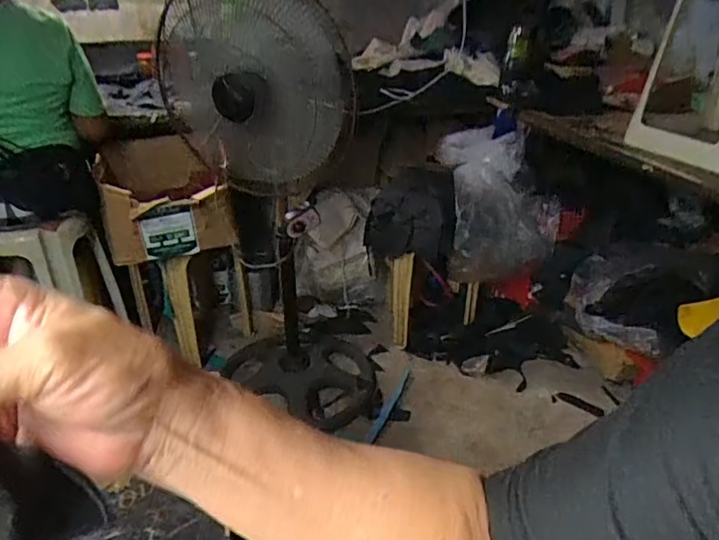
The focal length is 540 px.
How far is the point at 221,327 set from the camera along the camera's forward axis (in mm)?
1899

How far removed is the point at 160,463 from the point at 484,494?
17.2 centimetres

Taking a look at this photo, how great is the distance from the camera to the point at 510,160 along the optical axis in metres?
1.630

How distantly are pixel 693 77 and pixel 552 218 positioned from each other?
20.19 inches

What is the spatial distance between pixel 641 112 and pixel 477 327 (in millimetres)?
841

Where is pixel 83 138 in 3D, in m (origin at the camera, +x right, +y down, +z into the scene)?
(-0.783, -0.373, 1.543)

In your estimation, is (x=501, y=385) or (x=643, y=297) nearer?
(x=643, y=297)

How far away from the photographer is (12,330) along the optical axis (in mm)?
223

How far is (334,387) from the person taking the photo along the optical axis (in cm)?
163.4

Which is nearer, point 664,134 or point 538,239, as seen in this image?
point 664,134

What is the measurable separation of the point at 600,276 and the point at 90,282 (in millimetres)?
1502

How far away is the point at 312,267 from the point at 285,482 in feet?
5.574

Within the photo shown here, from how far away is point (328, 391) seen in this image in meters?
1.625

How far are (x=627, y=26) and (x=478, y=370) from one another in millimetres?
1016

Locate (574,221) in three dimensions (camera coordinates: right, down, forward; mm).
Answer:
(649, -145, 1648)

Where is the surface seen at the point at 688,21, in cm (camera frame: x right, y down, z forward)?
(72.0, -54.3, 119.1)

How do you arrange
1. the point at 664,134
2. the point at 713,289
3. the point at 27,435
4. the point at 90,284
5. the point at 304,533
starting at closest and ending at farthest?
1. the point at 27,435
2. the point at 304,533
3. the point at 664,134
4. the point at 713,289
5. the point at 90,284

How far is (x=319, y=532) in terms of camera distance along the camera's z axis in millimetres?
262

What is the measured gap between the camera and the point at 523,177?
168.2 cm

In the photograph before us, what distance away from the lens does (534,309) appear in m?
1.713

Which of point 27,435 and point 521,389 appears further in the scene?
point 521,389

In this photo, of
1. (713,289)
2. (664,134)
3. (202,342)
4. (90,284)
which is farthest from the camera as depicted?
(202,342)

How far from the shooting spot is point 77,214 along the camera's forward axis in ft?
4.803
